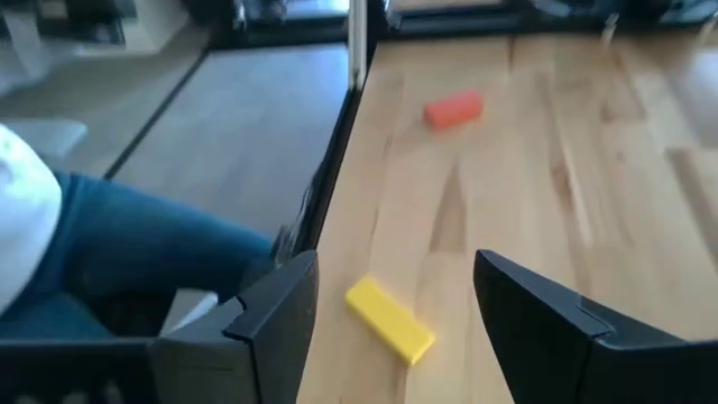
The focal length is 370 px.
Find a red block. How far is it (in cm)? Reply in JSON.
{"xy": [452, 110], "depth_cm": 41.2}
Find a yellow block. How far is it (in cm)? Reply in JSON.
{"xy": [389, 320], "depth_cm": 26.4}
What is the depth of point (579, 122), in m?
0.385
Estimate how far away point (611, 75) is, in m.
0.424
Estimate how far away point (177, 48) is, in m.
2.137
